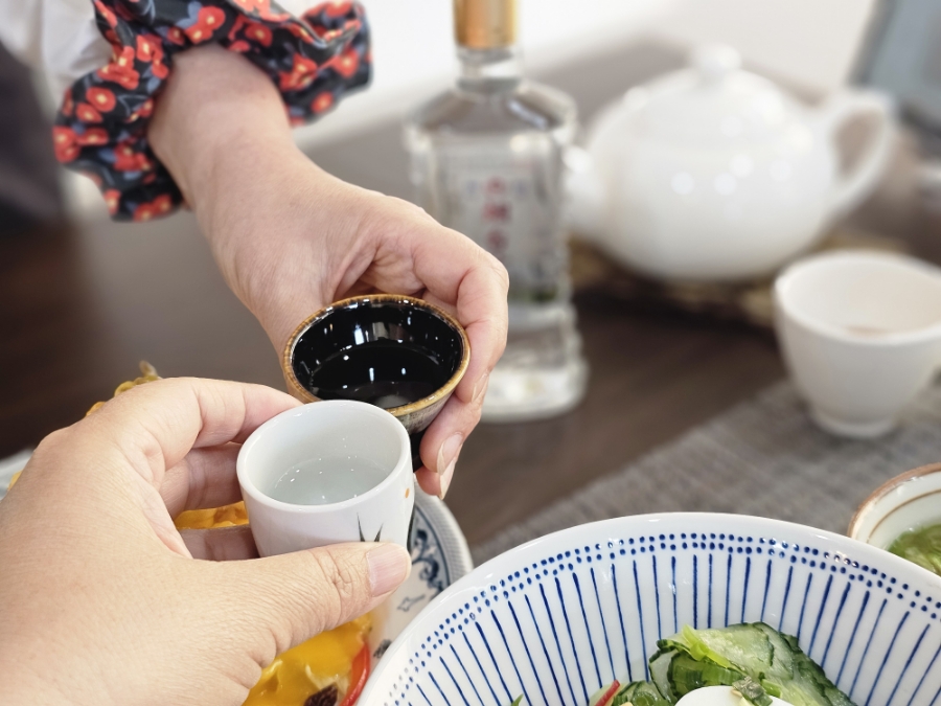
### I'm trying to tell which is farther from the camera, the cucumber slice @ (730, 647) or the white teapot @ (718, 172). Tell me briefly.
Looks like the white teapot.

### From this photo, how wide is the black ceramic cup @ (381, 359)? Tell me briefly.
I'd estimate 0.056m.

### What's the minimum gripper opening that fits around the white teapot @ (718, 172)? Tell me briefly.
0.172m, roughly.

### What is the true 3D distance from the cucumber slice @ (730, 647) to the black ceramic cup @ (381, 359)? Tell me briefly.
0.142m

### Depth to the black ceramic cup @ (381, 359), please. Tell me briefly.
Depth: 0.436m.

